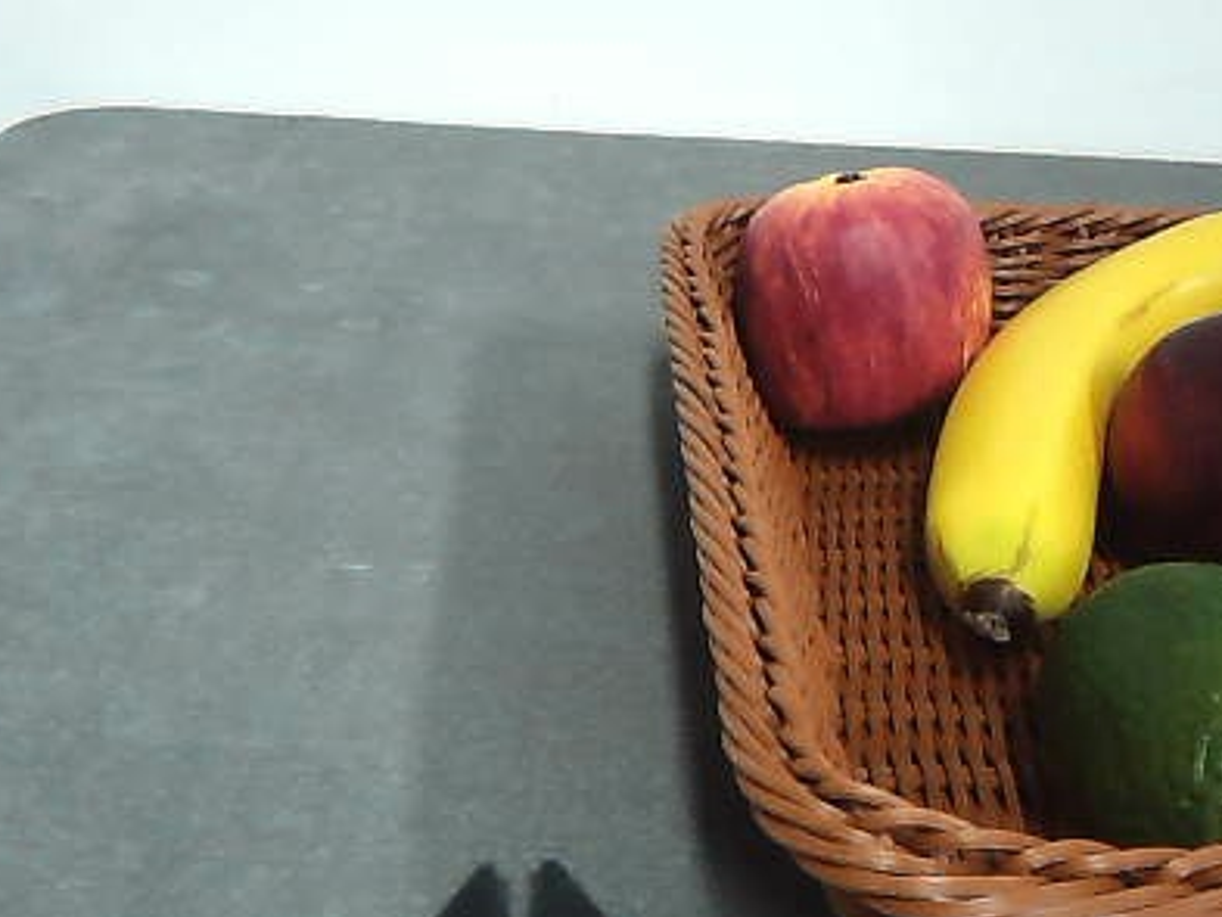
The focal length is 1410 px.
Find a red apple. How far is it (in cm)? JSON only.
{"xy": [865, 293], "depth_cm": 37.6}
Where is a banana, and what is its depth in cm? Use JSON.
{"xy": [1071, 377], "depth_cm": 36.5}
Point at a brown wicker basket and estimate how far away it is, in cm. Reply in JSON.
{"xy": [806, 719], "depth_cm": 23.3}
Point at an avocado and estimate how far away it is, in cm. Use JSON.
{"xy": [1220, 707], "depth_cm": 24.3}
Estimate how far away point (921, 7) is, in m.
0.67
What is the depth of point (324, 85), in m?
0.70
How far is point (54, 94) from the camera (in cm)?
70.9
